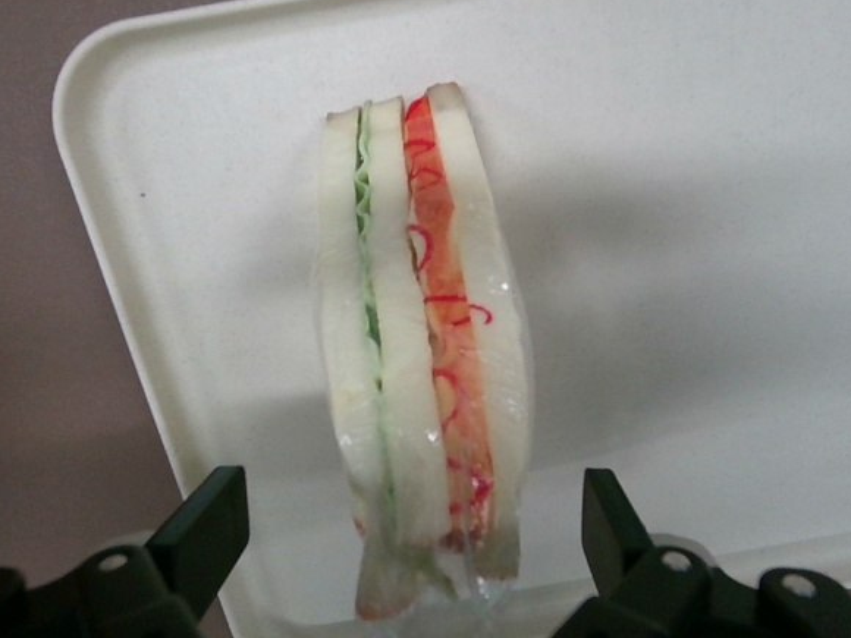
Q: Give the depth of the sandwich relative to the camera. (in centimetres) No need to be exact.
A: That's 14 centimetres.
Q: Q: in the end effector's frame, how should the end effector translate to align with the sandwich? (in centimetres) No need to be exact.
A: 0 centimetres to the right and 4 centimetres up in the gripper's frame.
